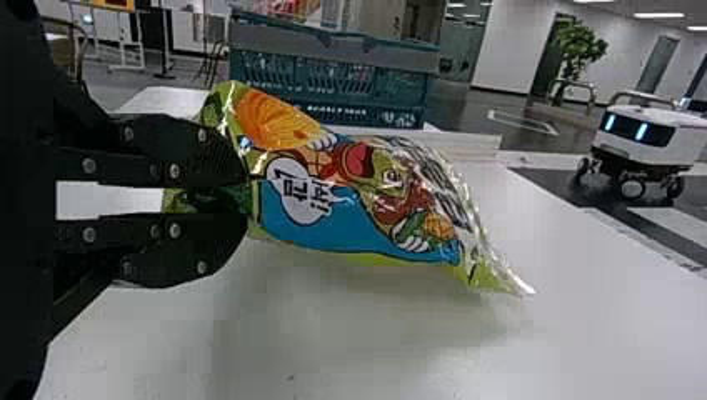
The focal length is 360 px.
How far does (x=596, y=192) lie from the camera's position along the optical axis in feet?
9.995

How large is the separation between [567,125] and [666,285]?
7.075 m

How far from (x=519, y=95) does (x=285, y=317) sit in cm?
1071.1

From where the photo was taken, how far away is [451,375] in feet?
0.639

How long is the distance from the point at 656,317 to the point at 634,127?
11.043 feet

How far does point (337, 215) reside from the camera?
195mm

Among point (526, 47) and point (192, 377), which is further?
point (526, 47)

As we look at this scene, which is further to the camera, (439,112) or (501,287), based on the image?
(439,112)

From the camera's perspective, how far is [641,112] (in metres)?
2.933

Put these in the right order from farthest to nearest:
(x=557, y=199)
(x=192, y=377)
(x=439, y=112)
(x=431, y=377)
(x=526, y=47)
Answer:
(x=526, y=47)
(x=439, y=112)
(x=557, y=199)
(x=431, y=377)
(x=192, y=377)

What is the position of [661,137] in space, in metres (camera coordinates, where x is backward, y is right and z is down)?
(-2.806, 2.361, -0.477)

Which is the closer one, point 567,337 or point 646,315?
point 567,337

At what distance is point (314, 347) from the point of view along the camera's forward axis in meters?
0.198

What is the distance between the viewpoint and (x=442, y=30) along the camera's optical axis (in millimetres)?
8631

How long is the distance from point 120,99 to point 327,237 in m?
5.023

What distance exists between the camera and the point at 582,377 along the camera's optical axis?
206 millimetres

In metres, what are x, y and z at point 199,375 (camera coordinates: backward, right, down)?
(-0.172, -0.076, 0.085)

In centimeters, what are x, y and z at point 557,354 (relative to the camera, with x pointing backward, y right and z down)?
(-22.0, 12.2, 9.6)

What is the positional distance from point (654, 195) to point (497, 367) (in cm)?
390.1

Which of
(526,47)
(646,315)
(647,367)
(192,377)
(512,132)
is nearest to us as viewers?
(192,377)

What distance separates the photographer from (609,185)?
328.1 centimetres

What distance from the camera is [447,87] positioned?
29.734 ft

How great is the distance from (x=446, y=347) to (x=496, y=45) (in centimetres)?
1010.1
